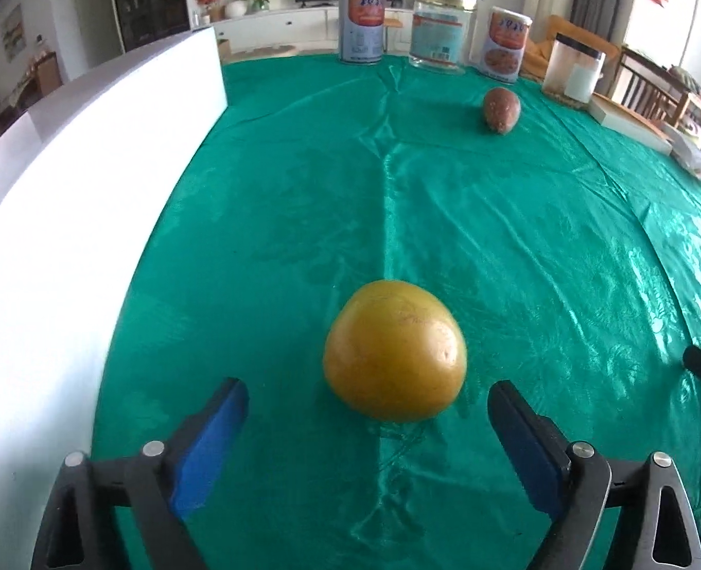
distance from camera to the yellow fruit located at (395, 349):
8 cm
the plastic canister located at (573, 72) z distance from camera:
27 cm
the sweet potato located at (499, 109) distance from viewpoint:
21 cm
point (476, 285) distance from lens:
14 cm
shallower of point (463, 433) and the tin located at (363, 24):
Point (463, 433)
